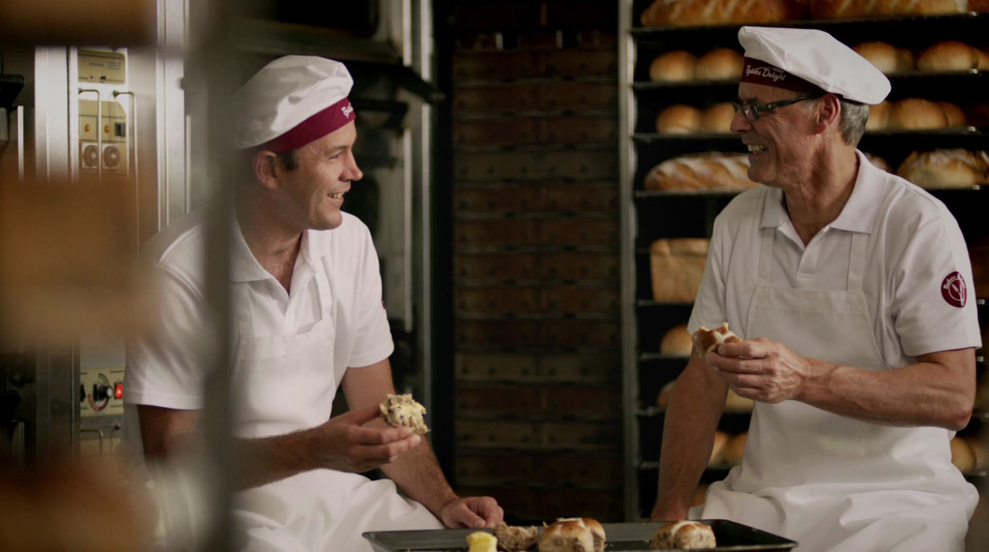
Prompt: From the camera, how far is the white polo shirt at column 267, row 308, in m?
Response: about 2.00 m

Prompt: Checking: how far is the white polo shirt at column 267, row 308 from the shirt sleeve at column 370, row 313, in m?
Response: about 0.23 m

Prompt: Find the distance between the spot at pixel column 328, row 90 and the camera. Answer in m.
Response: about 2.00 m

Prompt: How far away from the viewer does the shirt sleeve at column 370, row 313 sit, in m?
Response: about 2.19 m

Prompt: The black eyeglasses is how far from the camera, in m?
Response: about 2.31 m

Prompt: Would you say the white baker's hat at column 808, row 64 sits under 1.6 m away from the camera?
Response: no

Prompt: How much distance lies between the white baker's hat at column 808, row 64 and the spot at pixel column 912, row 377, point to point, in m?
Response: about 0.51 m

